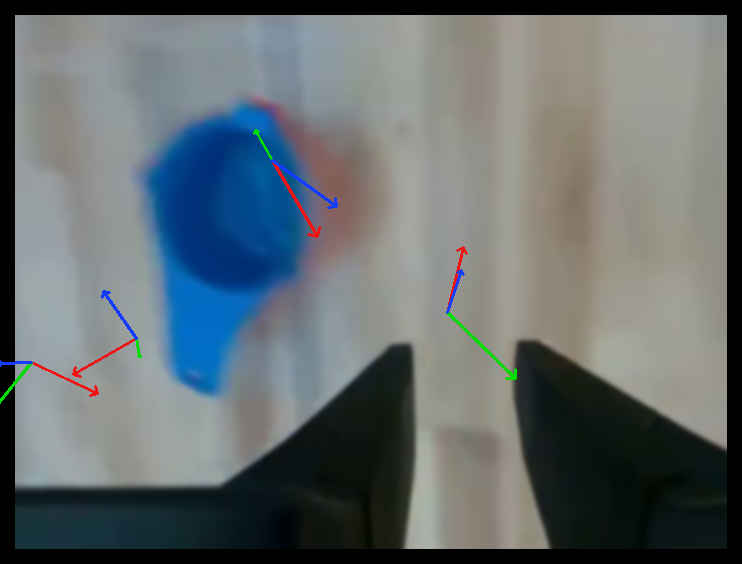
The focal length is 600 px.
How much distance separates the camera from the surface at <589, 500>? 0.072 m
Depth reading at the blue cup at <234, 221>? 0.302 m
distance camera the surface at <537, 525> 0.321 m
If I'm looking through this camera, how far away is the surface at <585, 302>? 0.290 m
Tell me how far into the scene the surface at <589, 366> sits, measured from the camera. 0.296 m
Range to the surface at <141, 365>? 0.382 m
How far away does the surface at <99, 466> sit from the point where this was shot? 0.410 m
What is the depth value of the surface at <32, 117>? 0.370 m
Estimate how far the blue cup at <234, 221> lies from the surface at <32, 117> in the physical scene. 0.167 m
